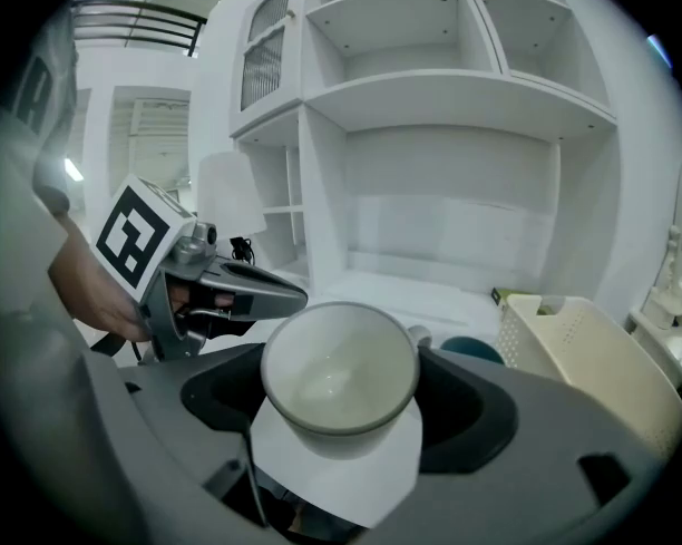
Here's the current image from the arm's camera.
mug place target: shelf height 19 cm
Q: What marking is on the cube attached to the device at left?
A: A black and white square fiducial marker
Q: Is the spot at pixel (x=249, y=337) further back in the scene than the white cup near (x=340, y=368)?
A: yes
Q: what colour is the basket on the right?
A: Cream / off-white
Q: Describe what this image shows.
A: A wrist-camera style view of a gripper holding a mug in front of a white shelving unit, with a second gripper at left and a perforated basket at right.
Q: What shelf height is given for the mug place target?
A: 19 cm
